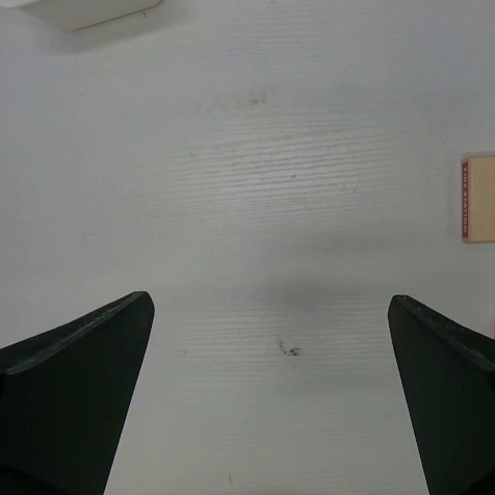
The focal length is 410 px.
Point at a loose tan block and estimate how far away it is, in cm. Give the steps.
Pixel: (487, 198)
Edge pixels: (486, 155), (486, 242)
Size in the image = 242 - 155 = 87 px
Real size ~ 5.9 cm
Depth = focal length * real size / size in the image = 410 * 5.9 / 87 = 27.8 cm
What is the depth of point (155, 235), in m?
0.304
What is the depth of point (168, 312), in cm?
31.0
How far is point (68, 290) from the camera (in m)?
0.313
